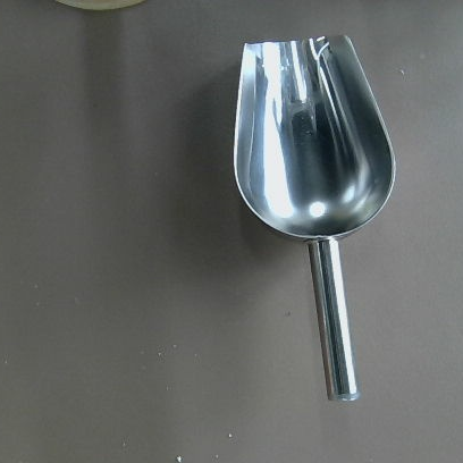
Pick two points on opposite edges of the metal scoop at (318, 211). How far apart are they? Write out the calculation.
Actual span ≈ 23.3 cm
Edge pixels: (302, 40), (337, 399)
Span in pixels = √((337 − 302)² + (399 − 40)²) = 361 px
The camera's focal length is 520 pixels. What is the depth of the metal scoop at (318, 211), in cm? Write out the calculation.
Distance from the camera = focal length × actual span ÷ span in pixels = 520 × 23.3 ÷ 361 = 33.6 cm
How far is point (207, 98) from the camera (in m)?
0.358
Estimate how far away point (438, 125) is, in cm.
35.9
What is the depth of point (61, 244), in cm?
35.3
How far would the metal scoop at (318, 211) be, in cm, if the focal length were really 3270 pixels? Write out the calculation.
Distance from the camera = focal length × actual span ÷ span in pixels = 3270 × 23.3 ÷ 361 = 211.1 cm
